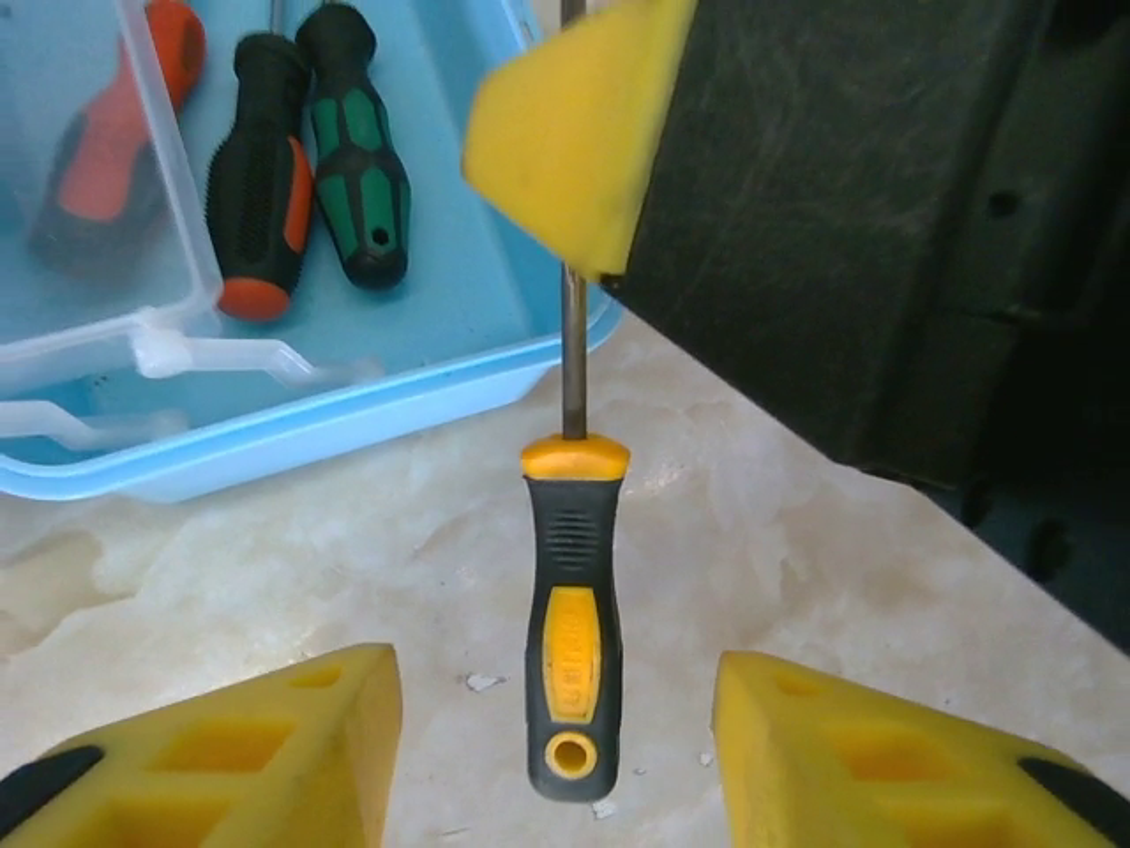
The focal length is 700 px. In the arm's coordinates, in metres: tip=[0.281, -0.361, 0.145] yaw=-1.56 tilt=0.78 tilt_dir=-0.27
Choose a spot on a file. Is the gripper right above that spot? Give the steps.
File: pixel (574, 619)
Going straight down, the gripper lands at: (546, 680)
Gap right in the picture: about 0.003 m
Gap up in the picture: about 0.009 m
Picture right, in the arm's axes = (cos(yaw), sin(yaw)) = (cos(-1.56), sin(-1.56)) = (0.011, -1.000)
Picture up, in the arm's axes = (-sin(yaw), cos(yaw)) = (1.000, 0.011)
Move = gap right * picture right + gap up * picture up = 0.003 * (0.011, -1.000) + 0.009 * (1.000, 0.011) = (0.009, -0.003) m
Target = tip + move = (0.281, -0.361) + (0.009, -0.003) = (0.290, -0.364) m
Length of the move = sqrt(0.009^2 + (-0.003)^2) = 0.009 m
Lined up (within 0.02 m)? 0.009 < 0.02, so yes
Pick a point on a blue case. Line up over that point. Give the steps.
Blue case: pixel (354, 416)
Going straight down, the gripper lands at: (546, 680)
Gap right in the picture: about -0.031 m
Gap up in the picture: about 0.053 m
Picture right, in the arm's axes = (cos(yaw), sin(yaw)) = (cos(-1.56), sin(-1.56)) = (0.011, -1.000)
Picture up, in the arm's axes = (-sin(yaw), cos(yaw)) = (1.000, 0.011)
Move = gap right * picture right + gap up * picture up = -0.031 * (0.011, -1.000) + 0.053 * (1.000, 0.011) = (0.053, 0.032) m
Target = tip + move = (0.281, -0.361) + (0.053, 0.032) = (0.334, -0.329) m
Length of the move = sqrt(0.053^2 + 0.032^2) = 0.062 m
Lined up before moving (within 0.02 m)? 0.062 >= 0.02, so no
